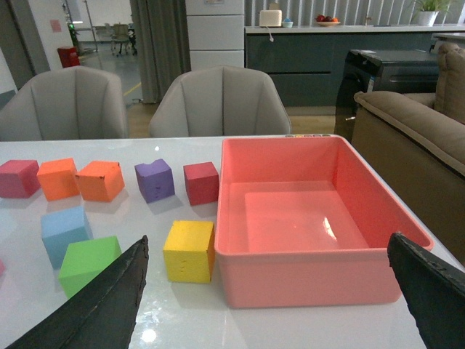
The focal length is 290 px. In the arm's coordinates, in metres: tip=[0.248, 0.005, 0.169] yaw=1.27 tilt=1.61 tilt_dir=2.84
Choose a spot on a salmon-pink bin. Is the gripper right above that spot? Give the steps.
Salmon-pink bin: pixel (312, 283)
Spot straight below the gripper: below the picture
Error right in the picture ≈ 0.081 m
Error up in the picture ≈ 0.170 m
Picture right, in the arm's axes = (cos(yaw), sin(yaw)) = (cos(1.27), sin(1.27)) = (0.296, 0.955)
Picture up, in the arm's axes = (-sin(yaw), cos(yaw)) = (-0.955, 0.296)
Move = error right * picture right + error up * picture up = 0.081 * (0.296, 0.955) + 0.170 * (-0.955, 0.296) = (-0.138, 0.128) m
Goal = tip + move = (0.248, 0.005) + (-0.138, 0.128) = (0.110, 0.133) m
Length of the move = sqrt((-0.138)^2 + 0.128^2) = 0.188 m
Lined up (within 0.02 m)? 0.188 >= 0.02, so no
